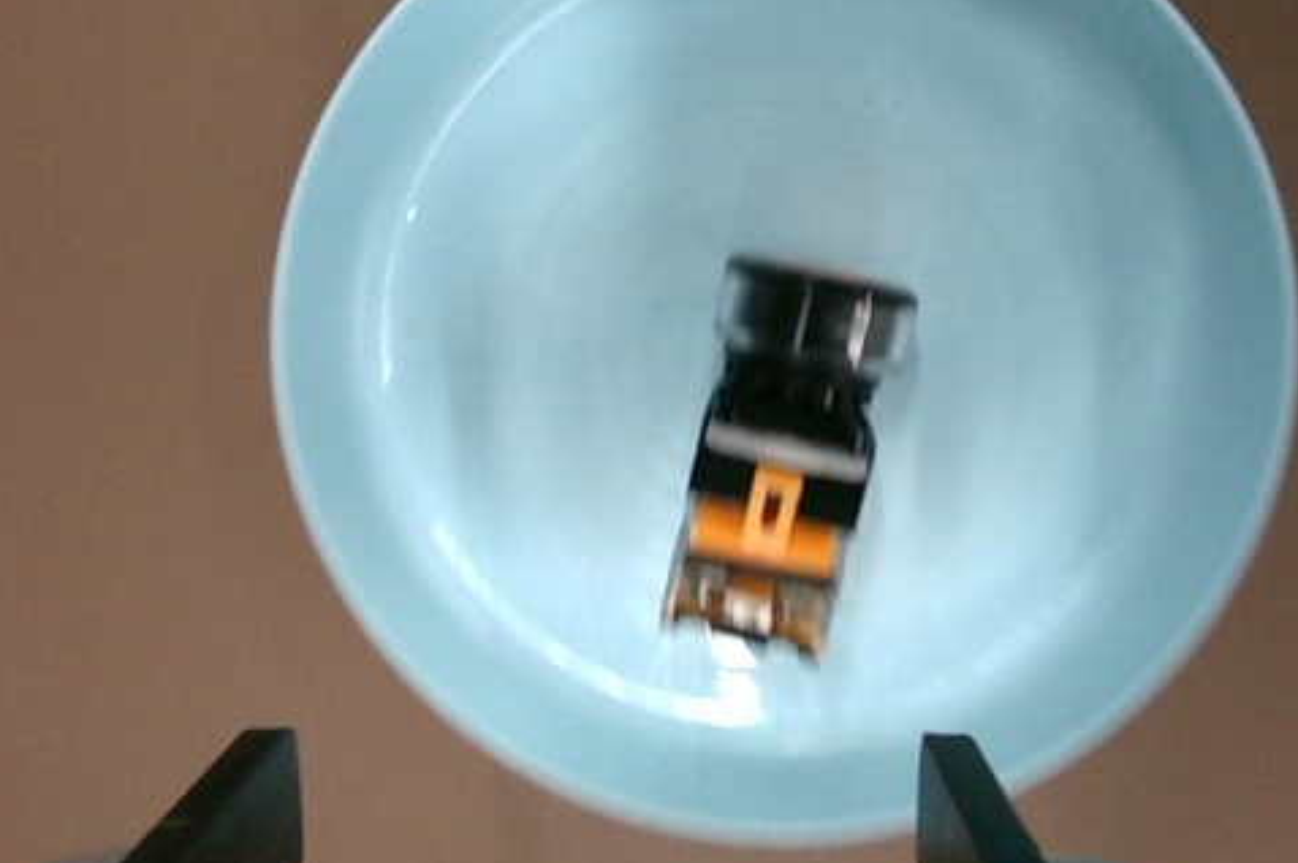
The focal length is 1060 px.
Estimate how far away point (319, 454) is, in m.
0.208
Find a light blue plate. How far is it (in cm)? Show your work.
Location: (481, 139)
Edges: (272, 337), (1296, 337)
Span in the image = 1296 - 272 = 1024 px
Actual span ≈ 18.6 cm
Depth = focal length × actual span / span in the image = 1060 × 18.6 / 1024 = 19.3 cm
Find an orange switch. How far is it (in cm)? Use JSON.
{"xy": [783, 481], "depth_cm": 18.0}
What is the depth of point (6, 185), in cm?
22.2
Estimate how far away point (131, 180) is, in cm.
21.8
